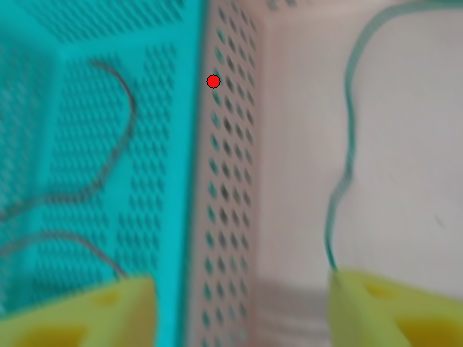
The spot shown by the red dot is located 0.20 meters from the end effector's fingertips.
